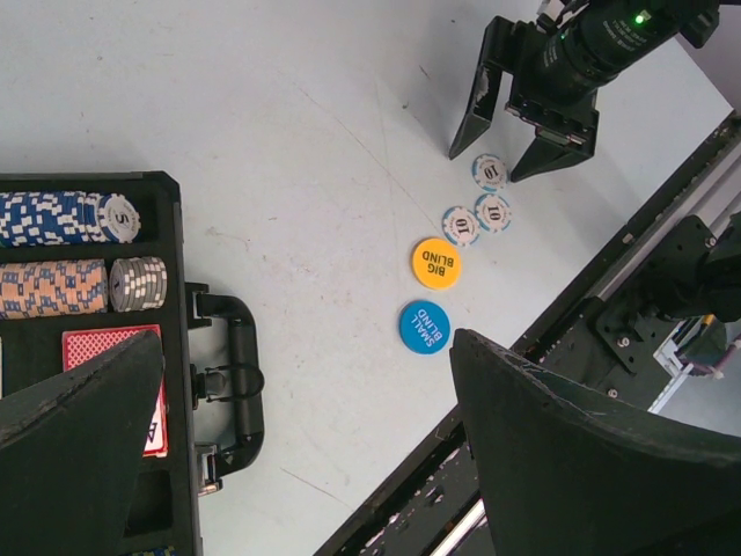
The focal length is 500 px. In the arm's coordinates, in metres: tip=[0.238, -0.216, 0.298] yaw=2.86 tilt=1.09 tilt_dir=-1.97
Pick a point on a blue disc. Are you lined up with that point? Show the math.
Blue disc: pixel (425, 324)
Where the gripper would land, going straight down: (238, 366)
Error right in the picture ~ 0.175 m
Error up in the picture ~ 0.038 m
Picture right, in the arm's axes = (cos(yaw), sin(yaw)) = (cos(2.86), sin(2.86)) = (-0.961, 0.278)
Picture up, in the arm's axes = (-sin(yaw), cos(yaw)) = (-0.278, -0.961)
Move = error right * picture right + error up * picture up = 0.175 * (-0.961, 0.278) + 0.038 * (-0.278, -0.961) = (-0.179, 0.012) m
Goal = tip + move = (0.238, -0.216) + (-0.179, 0.012) = (0.059, -0.204) m
Distance to move = sqrt((-0.179)**2 + 0.012**2) = 0.179 m
Lined up (within 0.02 m)? 0.179 >= 0.02, so no
